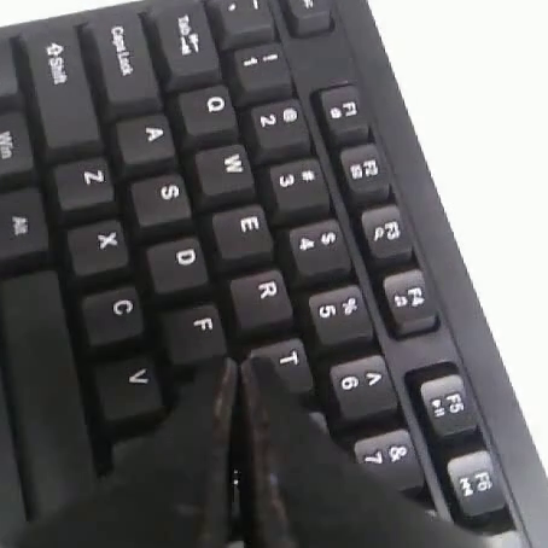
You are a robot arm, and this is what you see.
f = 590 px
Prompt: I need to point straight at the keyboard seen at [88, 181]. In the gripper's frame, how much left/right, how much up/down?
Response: left 0.039m, up 0.039m

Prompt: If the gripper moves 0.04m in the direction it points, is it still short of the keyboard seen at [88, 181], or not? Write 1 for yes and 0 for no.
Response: 1

